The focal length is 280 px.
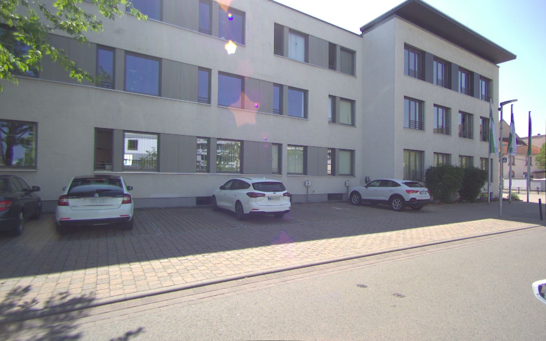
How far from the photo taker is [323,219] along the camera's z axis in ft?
32.1

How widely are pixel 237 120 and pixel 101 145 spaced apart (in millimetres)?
8054

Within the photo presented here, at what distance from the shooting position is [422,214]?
12.0 m

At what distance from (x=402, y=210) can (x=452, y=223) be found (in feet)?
12.1

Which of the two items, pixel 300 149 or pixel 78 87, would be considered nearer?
pixel 78 87

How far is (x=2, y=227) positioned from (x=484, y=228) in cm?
1314

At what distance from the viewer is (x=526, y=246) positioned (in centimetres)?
662

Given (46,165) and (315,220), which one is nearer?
(315,220)

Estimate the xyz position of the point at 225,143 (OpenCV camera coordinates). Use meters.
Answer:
(-2.57, -1.47, 14.62)

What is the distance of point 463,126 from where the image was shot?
22.3 metres

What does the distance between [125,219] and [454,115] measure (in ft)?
74.7

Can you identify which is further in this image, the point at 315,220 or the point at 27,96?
the point at 27,96

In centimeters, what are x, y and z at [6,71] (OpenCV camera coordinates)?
(-497, -179, 518)

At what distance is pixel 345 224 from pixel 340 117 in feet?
44.0

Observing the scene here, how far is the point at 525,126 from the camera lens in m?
22.5

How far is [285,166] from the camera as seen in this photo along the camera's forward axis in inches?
646

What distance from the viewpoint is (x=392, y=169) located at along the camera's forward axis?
56.4ft

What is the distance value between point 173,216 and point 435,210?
38.6 feet

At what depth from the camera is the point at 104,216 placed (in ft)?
22.5

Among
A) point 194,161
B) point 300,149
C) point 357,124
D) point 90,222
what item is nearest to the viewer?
point 90,222

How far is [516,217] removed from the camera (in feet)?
38.3

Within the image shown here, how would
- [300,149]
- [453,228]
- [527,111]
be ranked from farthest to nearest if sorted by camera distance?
[527,111], [300,149], [453,228]

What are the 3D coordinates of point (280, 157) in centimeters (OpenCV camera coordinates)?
(31, -81, 1599)
